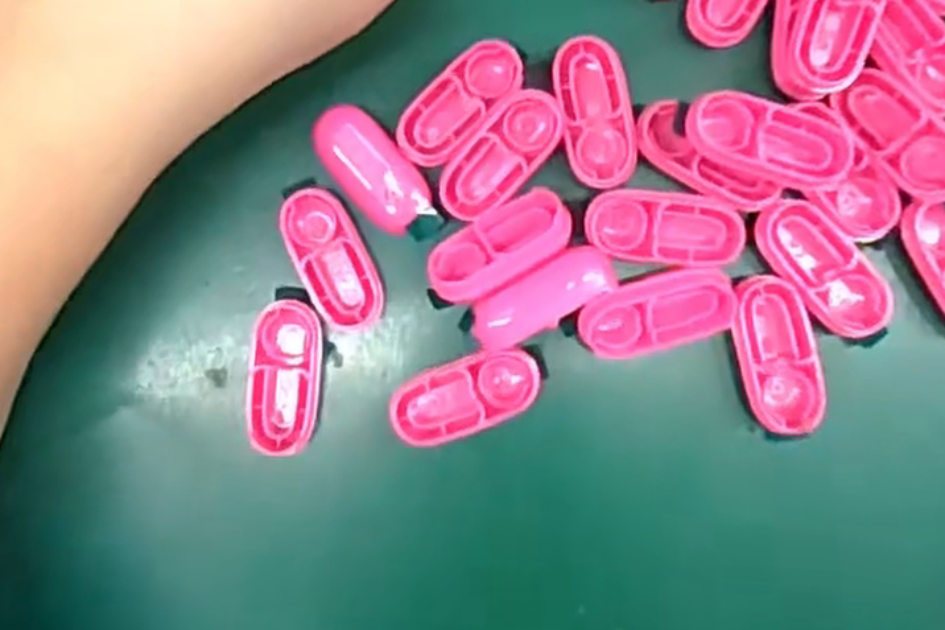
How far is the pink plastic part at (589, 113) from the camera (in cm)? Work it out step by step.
Edges: (580, 36), (611, 189)
Real size ≈ 3.6 cm
Size in pixels = √((611 - 580)² + (189 - 36)²) = 156 px
Focal length ≈ 970 px
Depth = focal length × real size / size in pixels = 970 × 3.6 / 156 = 22.4 cm
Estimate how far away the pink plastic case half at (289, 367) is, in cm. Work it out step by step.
Edges: (293, 297), (277, 456)
Real size ≈ 3.6 cm
Size in pixels = √((293 - 277)² + (456 - 297)²) = 160 px
Depth = focal length × real size / size in pixels = 970 × 3.6 / 160 = 21.8 cm
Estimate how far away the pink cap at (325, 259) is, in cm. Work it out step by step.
Edges: (296, 189), (363, 330)
Real size ≈ 3.6 cm
Size in pixels = √((363 - 296)² + (330 - 189)²) = 156 px
Depth = focal length × real size / size in pixels = 970 × 3.6 / 156 = 22.4 cm
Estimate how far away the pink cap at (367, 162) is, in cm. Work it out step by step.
Edges: (322, 113), (415, 223)
Real size ≈ 3.3 cm
Size in pixels = √((415 - 322)² + (223 - 113)²) = 144 px
Depth = focal length × real size / size in pixels = 970 × 3.3 / 144 = 22.2 cm
